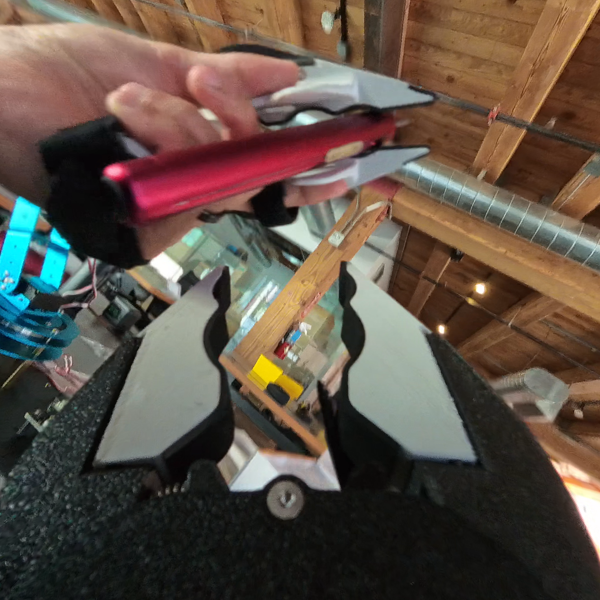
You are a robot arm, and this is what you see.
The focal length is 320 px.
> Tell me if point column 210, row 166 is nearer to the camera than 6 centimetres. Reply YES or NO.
NO
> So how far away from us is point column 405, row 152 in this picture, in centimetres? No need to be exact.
around 17 centimetres
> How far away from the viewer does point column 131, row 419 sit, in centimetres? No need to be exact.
around 7 centimetres
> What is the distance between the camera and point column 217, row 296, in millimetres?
around 110 millimetres
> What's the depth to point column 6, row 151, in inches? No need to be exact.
around 4 inches
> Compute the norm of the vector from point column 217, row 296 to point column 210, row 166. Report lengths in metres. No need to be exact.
around 0.04 metres
